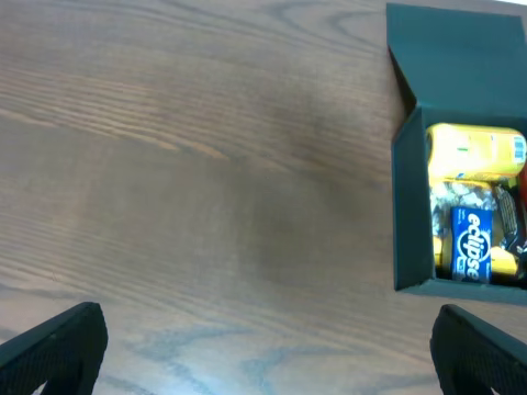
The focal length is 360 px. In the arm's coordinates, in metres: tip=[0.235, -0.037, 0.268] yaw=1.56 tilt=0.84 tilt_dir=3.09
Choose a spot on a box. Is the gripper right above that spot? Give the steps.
Box: at (474, 81)
Going straight down, the gripper lands at: (252, 337)
Error right in the image ≈ 0.257 m
Error up in the image ≈ 0.283 m
Image right, in the arm's axes = (cos(yaw), sin(yaw)) = (cos(1.56), sin(1.56)) = (0.011, 1.000)
Image up, in the arm's axes = (-sin(yaw), cos(yaw)) = (-1.000, 0.011)
Move = error right * image right + error up * image up = 0.257 * (0.011, 1.000) + 0.283 * (-1.000, 0.011) = (-0.280, 0.260) m
New position = tip + move = (0.235, -0.037) + (-0.280, 0.260) = (-0.045, 0.223) m
Distance to move = sqrt((-0.280)^2 + 0.260^2) = 0.382 m
Lined up (within 0.02 m)? 0.382 >= 0.02, so no
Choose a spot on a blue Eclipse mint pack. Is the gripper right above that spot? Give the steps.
Blue Eclipse mint pack: at (472, 219)
Going straight down, the gripper lands at: (252, 337)
Error right in the image ≈ 0.208 m
Error up in the image ≈ 0.105 m
Image right, in the arm's axes = (cos(yaw), sin(yaw)) = (cos(1.56), sin(1.56)) = (0.011, 1.000)
Image up, in the arm's axes = (-sin(yaw), cos(yaw)) = (-1.000, 0.011)
Move = error right * image right + error up * image up = 0.208 * (0.011, 1.000) + 0.105 * (-1.000, 0.011) = (-0.103, 0.209) m
New position = tip + move = (0.235, -0.037) + (-0.103, 0.209) = (0.132, 0.172) m
Distance to move = sqrt((-0.103)^2 + 0.209^2) = 0.233 m
Lined up (within 0.02 m)? 0.233 >= 0.02, so no
